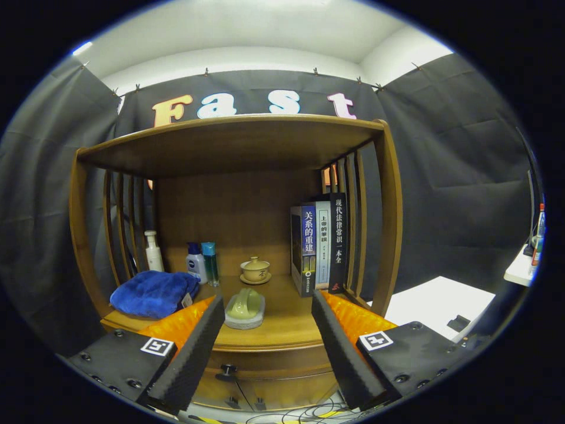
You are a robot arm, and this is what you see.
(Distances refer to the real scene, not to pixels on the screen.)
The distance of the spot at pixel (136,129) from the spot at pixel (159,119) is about 18 centimeters.
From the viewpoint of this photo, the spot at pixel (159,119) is 88 centimeters away.
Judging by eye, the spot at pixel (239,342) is 25 centimeters from the camera.
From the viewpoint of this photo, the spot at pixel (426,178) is 96 centimeters away.
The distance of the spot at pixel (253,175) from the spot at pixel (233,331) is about 50 centimeters.
